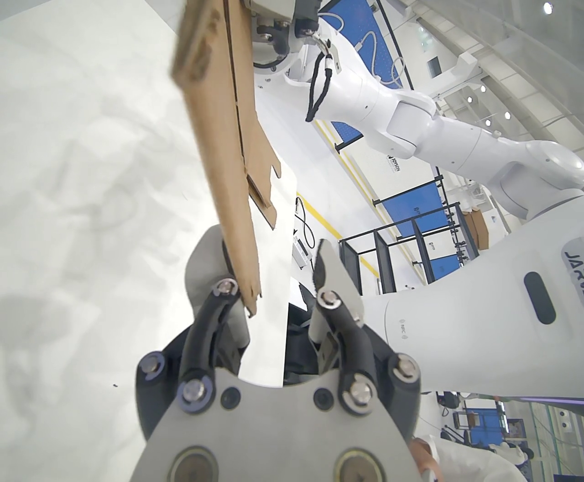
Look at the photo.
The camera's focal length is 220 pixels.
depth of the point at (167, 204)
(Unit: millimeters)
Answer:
Somewhere near 325 mm.
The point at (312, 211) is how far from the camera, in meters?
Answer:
2.087 m.
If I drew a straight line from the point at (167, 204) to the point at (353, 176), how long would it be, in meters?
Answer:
I get 3.577 m.
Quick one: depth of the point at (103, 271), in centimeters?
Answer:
Close to 23.8 cm.
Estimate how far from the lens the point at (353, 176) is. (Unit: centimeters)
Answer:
Approximately 347.2 cm.
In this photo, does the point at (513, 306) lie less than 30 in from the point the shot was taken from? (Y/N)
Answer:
Y
